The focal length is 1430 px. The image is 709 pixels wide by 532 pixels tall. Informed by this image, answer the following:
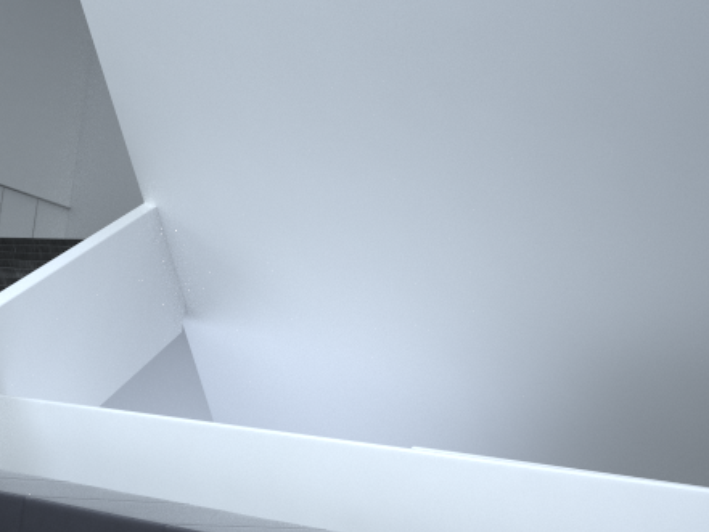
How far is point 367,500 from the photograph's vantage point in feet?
37.4

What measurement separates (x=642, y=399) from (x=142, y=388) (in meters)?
12.8

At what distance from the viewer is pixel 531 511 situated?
1055 centimetres

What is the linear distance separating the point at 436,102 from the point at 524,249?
1744mm

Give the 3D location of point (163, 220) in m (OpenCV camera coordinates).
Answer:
(-2.49, -0.59, 18.42)

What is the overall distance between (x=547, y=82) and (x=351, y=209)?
381cm

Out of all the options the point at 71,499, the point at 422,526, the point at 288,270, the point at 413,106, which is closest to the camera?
the point at 71,499

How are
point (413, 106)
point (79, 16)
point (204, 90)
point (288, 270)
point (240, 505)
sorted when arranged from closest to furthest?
point (240, 505), point (413, 106), point (204, 90), point (288, 270), point (79, 16)

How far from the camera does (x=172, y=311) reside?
1922cm

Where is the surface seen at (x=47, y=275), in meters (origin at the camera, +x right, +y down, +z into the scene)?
(-3.32, 0.11, 15.20)

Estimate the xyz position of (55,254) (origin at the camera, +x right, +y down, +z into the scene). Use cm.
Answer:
(-449, -17, 2114)

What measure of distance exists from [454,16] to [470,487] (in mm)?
3971

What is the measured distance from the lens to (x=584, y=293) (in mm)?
13634

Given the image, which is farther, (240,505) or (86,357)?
(86,357)

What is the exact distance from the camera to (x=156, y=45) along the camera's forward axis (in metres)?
15.5

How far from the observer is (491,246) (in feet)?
46.2

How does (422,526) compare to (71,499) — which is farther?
(422,526)

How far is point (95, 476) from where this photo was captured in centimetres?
1325

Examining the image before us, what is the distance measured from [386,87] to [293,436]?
138 inches

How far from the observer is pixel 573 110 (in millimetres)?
11977

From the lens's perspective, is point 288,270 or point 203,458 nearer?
point 203,458

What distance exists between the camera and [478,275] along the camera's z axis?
14.6m

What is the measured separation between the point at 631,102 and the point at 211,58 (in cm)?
517
